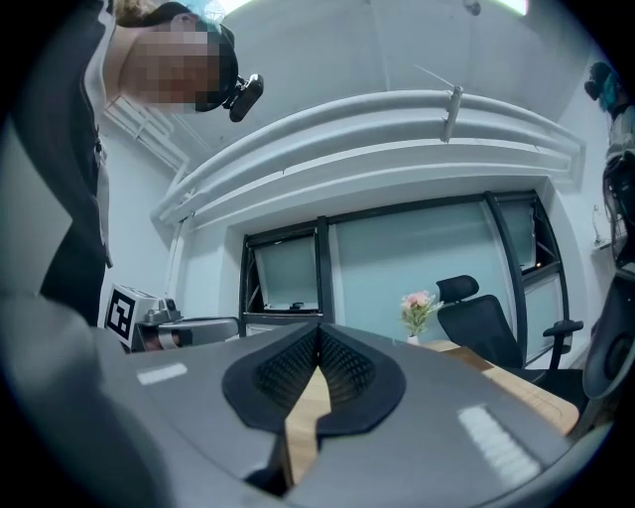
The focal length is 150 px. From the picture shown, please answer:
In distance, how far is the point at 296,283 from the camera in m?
1.548

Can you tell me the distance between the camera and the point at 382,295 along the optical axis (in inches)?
44.52

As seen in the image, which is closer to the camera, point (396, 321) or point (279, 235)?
point (396, 321)

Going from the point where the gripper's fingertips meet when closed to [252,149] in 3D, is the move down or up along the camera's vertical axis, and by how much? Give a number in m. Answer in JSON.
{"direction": "up", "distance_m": 0.735}

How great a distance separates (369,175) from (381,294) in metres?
0.956

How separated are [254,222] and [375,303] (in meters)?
1.318

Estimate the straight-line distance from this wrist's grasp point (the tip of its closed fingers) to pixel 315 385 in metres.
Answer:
0.551

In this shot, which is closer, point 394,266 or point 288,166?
point 288,166

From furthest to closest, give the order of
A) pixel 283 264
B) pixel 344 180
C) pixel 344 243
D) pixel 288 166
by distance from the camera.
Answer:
pixel 283 264 → pixel 344 243 → pixel 344 180 → pixel 288 166

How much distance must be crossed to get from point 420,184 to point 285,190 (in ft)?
3.665

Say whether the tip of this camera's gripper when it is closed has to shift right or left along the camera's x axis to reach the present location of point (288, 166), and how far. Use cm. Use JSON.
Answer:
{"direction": "left", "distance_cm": 23.4}

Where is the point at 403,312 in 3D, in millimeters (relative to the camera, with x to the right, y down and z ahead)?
(377, 277, 608)

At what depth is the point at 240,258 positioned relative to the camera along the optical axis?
1525 mm

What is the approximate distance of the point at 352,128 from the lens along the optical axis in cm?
79.6

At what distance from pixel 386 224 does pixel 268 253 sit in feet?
4.178

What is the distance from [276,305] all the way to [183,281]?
1186 millimetres

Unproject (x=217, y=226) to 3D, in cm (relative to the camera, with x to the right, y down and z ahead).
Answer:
(-114.1, -27.5, 146.4)

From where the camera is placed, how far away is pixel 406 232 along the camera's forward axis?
3.945 feet

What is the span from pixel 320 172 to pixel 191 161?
218.6 centimetres

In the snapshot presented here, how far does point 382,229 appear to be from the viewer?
4.186ft

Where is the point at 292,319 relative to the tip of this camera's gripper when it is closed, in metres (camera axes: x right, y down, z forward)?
(-0.240, 0.541, 1.114)

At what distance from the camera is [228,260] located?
135.9 cm

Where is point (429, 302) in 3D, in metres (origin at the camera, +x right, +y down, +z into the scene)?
(0.444, 0.208, 0.521)

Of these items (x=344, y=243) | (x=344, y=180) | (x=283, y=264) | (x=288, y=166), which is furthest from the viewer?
(x=283, y=264)

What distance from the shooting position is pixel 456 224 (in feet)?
3.496

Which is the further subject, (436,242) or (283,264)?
(283,264)

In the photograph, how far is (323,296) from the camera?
1160mm
